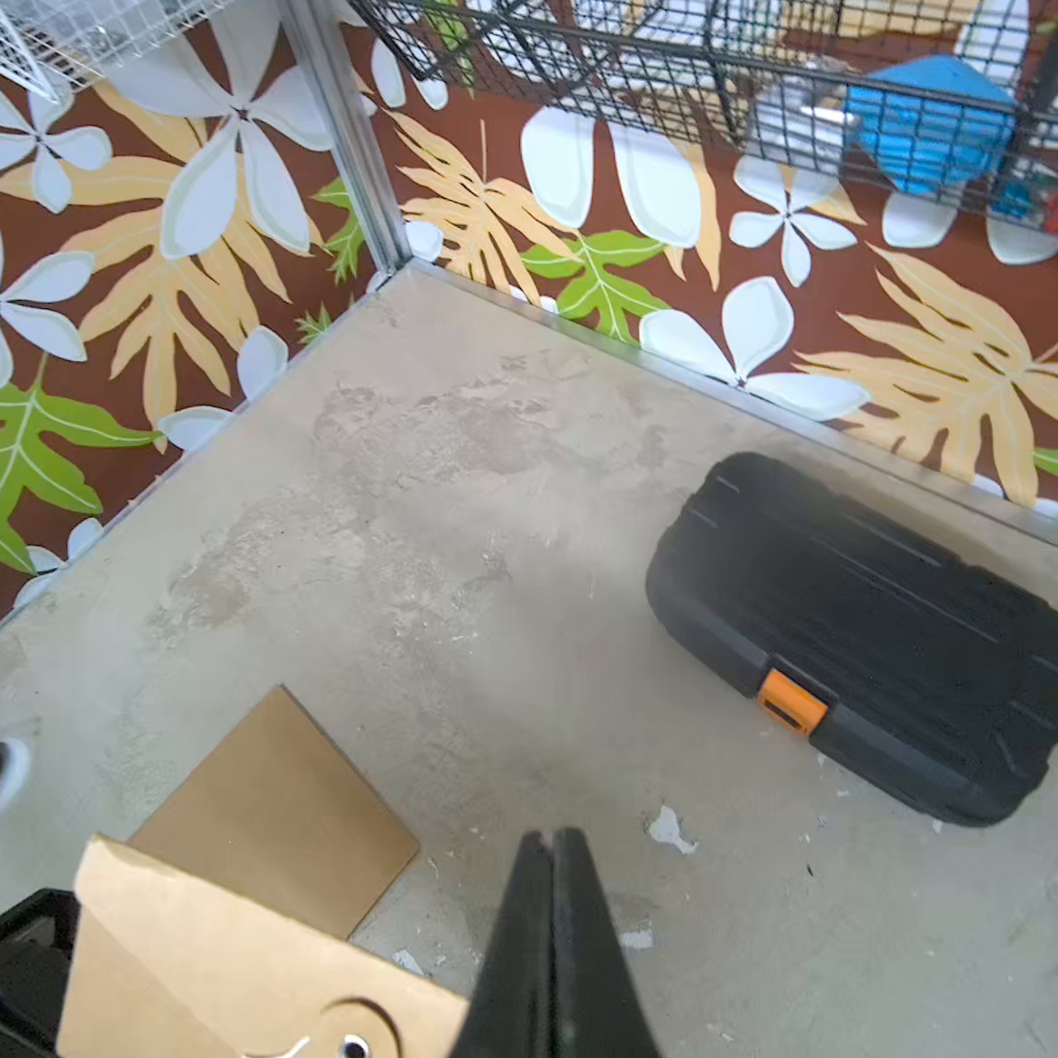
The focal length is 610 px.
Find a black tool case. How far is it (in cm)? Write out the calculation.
Position in the image: (799, 586)
Edge pixels: (810, 737), (917, 534)
Span in pixels = √((917 − 810)² + (737 − 534)²) = 229 px
Physical span ≈ 14.6 cm
Depth = focal length × physical span ÷ span in pixels = 610 × 14.6 ÷ 229 = 38.9 cm
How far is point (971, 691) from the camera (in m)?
0.357
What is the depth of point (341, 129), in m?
0.668
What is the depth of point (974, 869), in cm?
36.8
